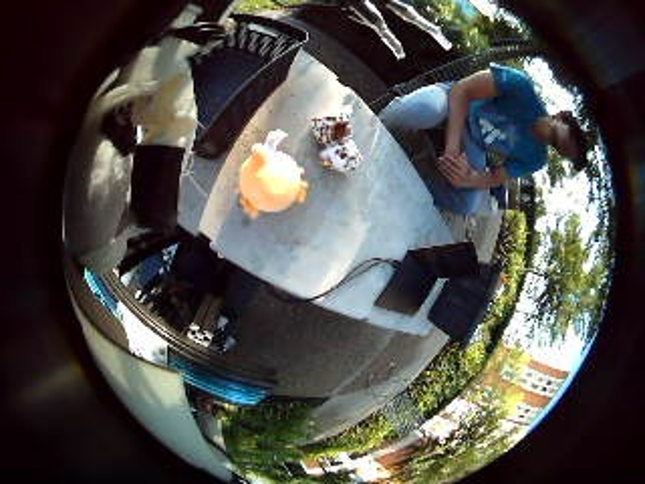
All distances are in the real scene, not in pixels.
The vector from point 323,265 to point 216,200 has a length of 324 millimeters.
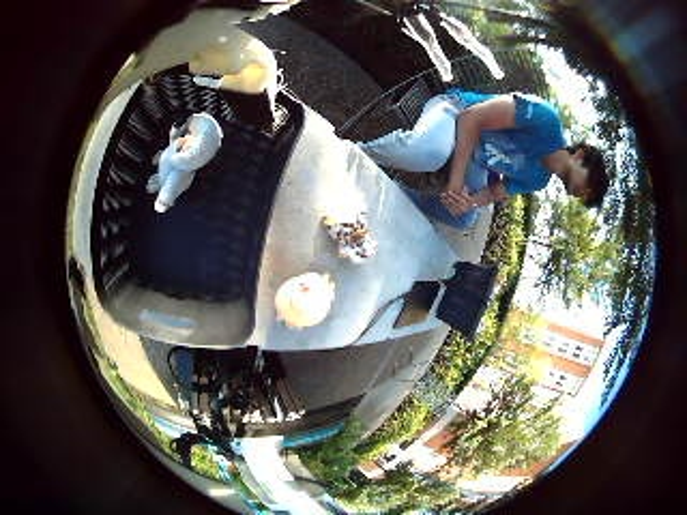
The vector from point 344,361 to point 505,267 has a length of 4635 millimeters.
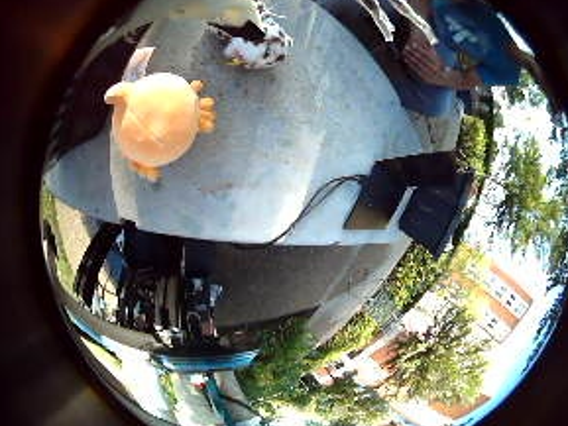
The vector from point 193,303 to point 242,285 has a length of 652 millimeters.
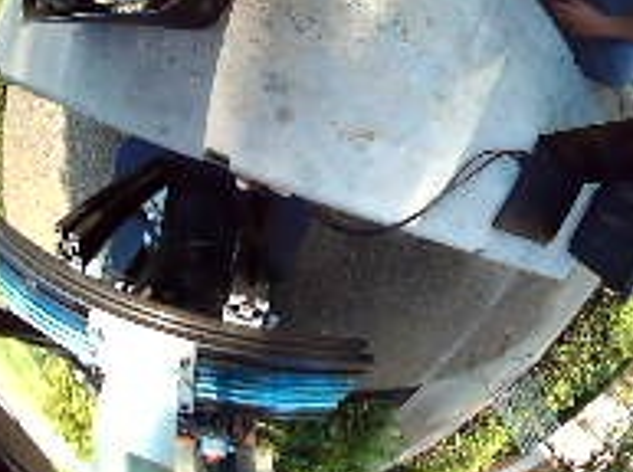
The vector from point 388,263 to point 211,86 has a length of 1087 millimeters.
